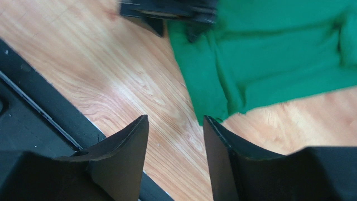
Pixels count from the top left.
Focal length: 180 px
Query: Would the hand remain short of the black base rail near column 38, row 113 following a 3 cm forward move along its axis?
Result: yes
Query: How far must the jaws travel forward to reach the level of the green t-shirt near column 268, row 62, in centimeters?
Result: About 11.8 cm, forward only.
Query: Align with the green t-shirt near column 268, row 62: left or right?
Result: I'm going with right.
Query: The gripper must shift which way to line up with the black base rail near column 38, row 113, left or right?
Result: For the black base rail near column 38, row 113, it's left.
